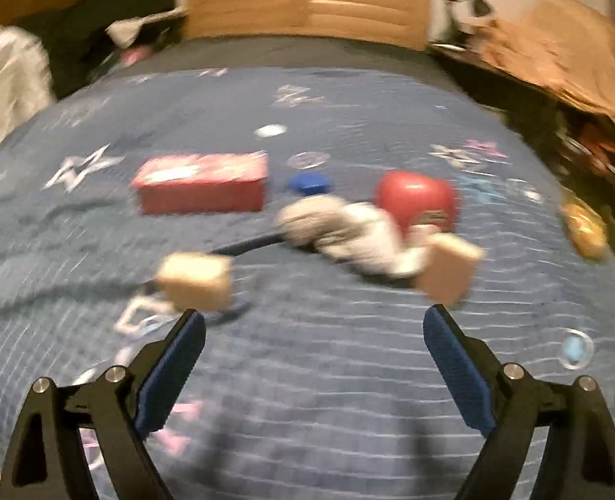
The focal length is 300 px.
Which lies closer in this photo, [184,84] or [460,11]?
[184,84]

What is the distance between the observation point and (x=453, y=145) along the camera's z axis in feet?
1.41

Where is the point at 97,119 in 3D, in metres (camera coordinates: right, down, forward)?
(-0.488, -0.291, 0.506)

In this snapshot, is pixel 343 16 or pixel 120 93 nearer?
pixel 120 93

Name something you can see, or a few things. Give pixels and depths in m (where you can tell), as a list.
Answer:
- red box (201,185): 0.267 m
- black cord (245,246)
- blue quilted bed (312,398): 0.162 m
- blue cap (307,183): 0.309 m

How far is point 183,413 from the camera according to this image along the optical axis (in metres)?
0.15

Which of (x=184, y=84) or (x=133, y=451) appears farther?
(x=184, y=84)

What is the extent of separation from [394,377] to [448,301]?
78mm

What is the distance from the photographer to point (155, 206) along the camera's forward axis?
10.72 inches

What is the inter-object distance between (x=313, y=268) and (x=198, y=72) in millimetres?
855

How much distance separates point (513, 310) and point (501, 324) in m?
0.02

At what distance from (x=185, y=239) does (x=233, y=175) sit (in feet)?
0.25

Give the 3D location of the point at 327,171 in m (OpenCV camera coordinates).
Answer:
(0.025, -0.096, 0.355)

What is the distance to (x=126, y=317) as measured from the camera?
19.3cm

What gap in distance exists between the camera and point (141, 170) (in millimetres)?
269

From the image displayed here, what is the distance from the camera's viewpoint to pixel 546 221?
287mm

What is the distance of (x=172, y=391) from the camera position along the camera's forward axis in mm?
80

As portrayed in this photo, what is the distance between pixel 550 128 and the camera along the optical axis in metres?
0.96
